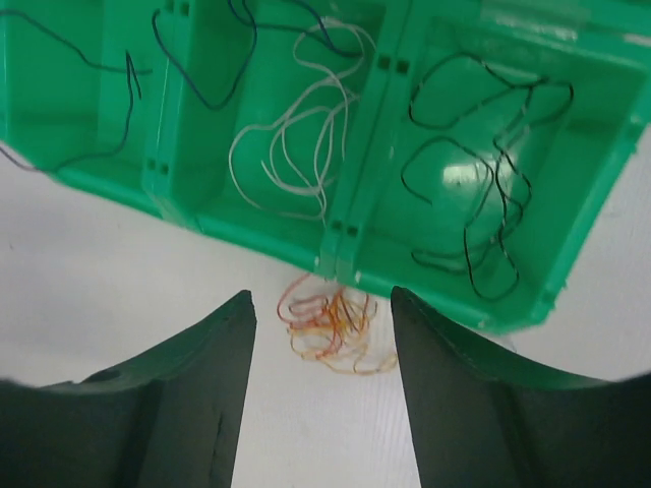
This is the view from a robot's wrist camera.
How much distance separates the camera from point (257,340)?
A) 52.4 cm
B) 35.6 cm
B
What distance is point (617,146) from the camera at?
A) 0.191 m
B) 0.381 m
A
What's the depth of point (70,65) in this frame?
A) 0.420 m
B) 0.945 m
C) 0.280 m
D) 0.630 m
C
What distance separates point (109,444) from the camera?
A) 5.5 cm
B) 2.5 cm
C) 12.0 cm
A
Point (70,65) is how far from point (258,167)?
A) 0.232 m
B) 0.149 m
B
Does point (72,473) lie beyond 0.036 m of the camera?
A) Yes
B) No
A
